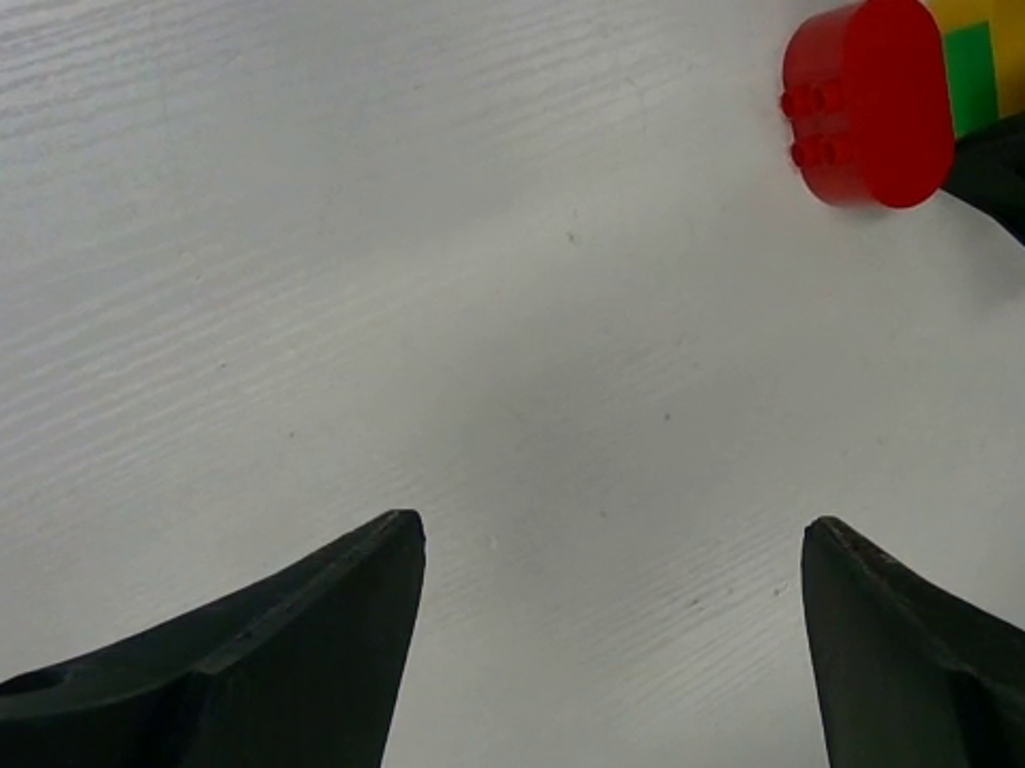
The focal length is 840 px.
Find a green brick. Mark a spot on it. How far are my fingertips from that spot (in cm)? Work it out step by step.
Where the fingertips would meet: at (607, 531), depth ≈ 14.9 cm
Green brick: at (972, 75), depth ≈ 26.3 cm
Forward = object depth - fingertip depth = 26.3 - 14.9 = 11.4 cm
Right of the fingertips ≈ 11.2 cm
Down from the fingertips ≈ -13.1 cm
Total distance = √(forward² + right² + down²) = √(11.4² + 11.2² + (-13.1)²) = 20.7 cm
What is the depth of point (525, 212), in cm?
24.8
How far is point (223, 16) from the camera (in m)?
0.21
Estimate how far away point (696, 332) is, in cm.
28.1
